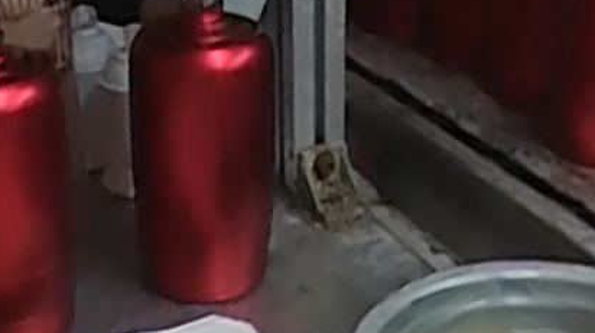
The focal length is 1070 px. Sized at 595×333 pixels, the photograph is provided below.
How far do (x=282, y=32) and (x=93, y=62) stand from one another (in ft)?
0.557

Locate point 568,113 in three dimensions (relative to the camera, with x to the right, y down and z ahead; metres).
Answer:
(0.190, -0.038, 0.769)

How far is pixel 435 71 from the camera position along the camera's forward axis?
36.07 inches

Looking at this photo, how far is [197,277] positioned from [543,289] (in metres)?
0.210

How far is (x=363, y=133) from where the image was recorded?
79.7cm

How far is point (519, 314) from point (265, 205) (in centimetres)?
16.4

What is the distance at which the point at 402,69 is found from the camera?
36.32 inches

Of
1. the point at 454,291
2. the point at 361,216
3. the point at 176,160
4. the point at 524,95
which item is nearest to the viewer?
the point at 454,291

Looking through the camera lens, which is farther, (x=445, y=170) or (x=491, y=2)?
(x=491, y=2)

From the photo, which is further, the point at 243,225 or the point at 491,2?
the point at 491,2

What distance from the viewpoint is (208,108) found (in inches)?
24.29

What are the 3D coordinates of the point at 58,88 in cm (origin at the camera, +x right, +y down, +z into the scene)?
(-12.8, -4.2, 56.9)

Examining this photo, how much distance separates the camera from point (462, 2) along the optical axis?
921mm

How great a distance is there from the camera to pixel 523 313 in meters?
0.576

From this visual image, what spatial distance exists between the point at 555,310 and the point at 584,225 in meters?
0.098

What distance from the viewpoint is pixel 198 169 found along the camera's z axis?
0.642 metres

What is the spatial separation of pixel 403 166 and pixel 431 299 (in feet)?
0.772

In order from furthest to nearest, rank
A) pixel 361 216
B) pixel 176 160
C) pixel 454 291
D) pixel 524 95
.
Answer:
pixel 524 95, pixel 361 216, pixel 176 160, pixel 454 291

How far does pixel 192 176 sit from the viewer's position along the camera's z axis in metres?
0.647

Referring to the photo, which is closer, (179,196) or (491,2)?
(179,196)

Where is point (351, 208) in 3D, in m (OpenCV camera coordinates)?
(0.037, 0.029, 0.748)

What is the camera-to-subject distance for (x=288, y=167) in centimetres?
76.0

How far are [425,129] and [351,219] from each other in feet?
0.291
